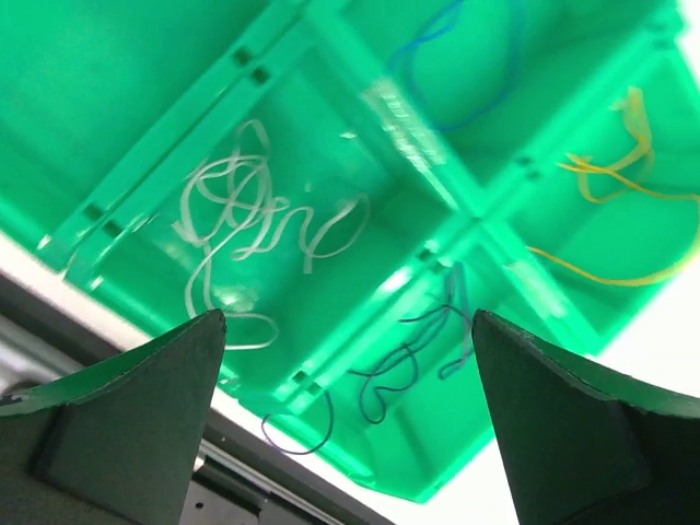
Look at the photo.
### the green tray at 132,89 vs the surface at 455,282, which is further away
The surface at 455,282

### Estimate how far from the lens the black rail at 253,481 is. Report lengths in inches.
About 13 inches

### Check if the surface at 360,74 is closer to camera than the surface at 170,65. Return a boolean.
True

### depth of the surface at 664,323
Report lengths in inches.
About 14 inches

### How far does the camera sit from the surface at 496,158, in inches?
About 8 inches

